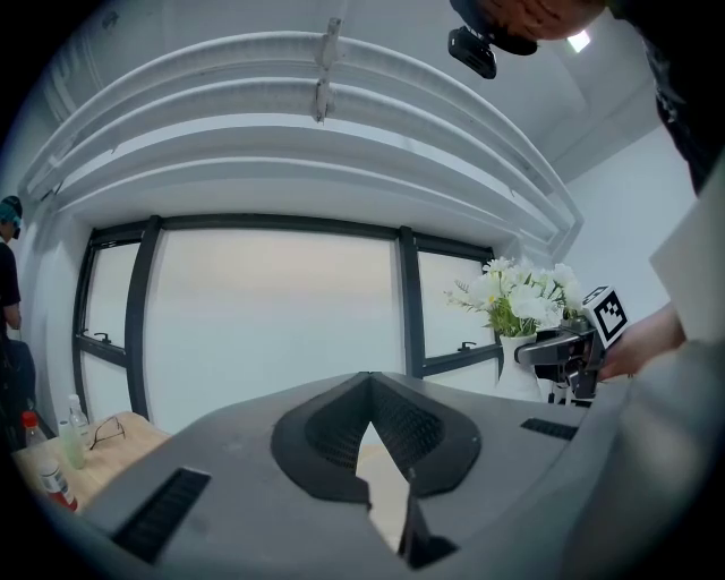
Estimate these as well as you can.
What's the distance from my viewpoint to the spot at pixel column 230, row 387? Round it. Don't use digits. Answer: Sixty-six centimetres
Given the spot at pixel column 247, row 196 and the spot at pixel column 385, row 327, return the one farther from the camera. Answer: The spot at pixel column 385, row 327
How far does the spot at pixel column 408, row 233 lie from the point of view of this shot? Round it. Don't use digits. Answer: One hundred seven centimetres
Am I right that the spot at pixel column 350, row 162 is closer to the camera than the spot at pixel column 317, row 138, or not? Yes or no? Answer: No
Determine whether the spot at pixel column 240, row 181 is positioned at a distance of less than 130 centimetres from the camera. Yes or no? Answer: Yes
